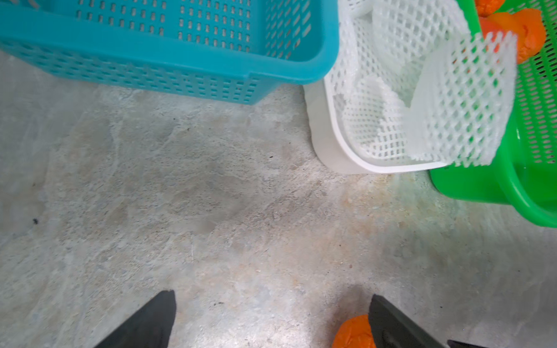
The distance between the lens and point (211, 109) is 21.5 centimeters.
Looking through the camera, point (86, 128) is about 18.0 centimeters away.
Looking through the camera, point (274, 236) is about 21.2 centimeters away.
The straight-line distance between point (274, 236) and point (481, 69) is 21.7 centimeters.
